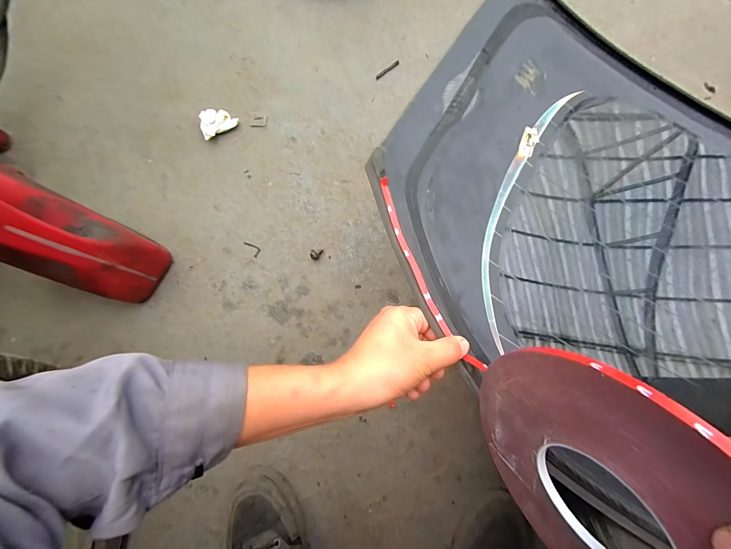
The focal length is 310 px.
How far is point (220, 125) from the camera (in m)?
0.586
